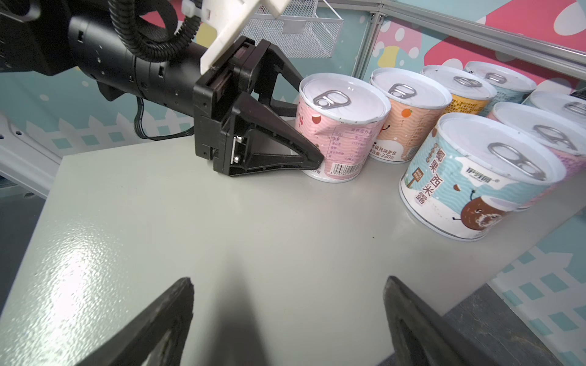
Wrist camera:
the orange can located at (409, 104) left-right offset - 0.105 metres right
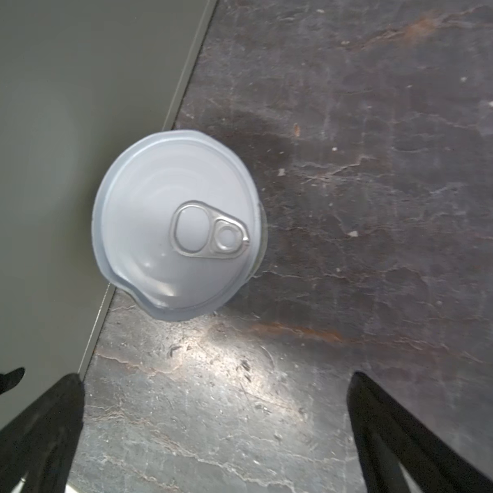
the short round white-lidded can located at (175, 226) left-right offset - 0.015 metres left
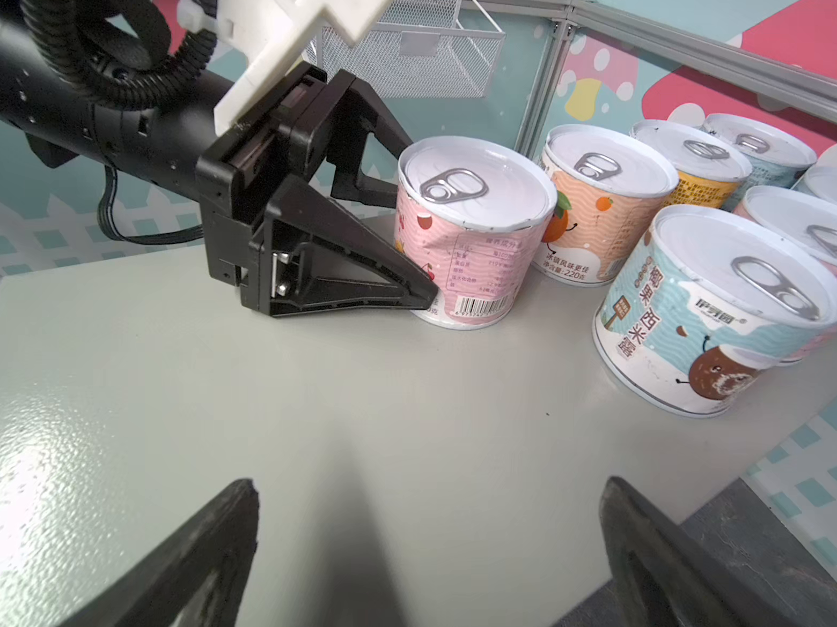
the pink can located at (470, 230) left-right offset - 0.020 metres right
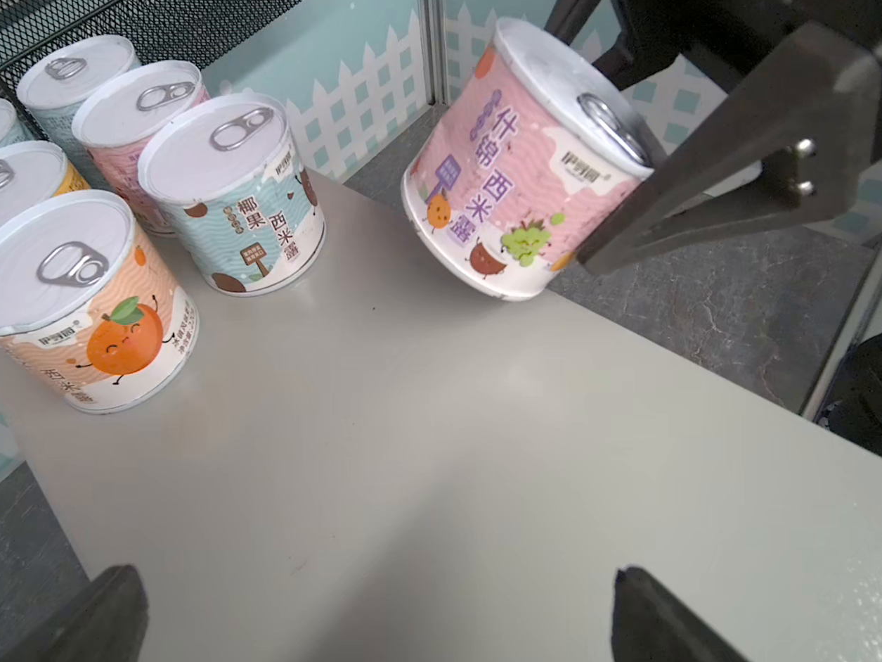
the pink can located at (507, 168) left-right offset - 0.045 metres right
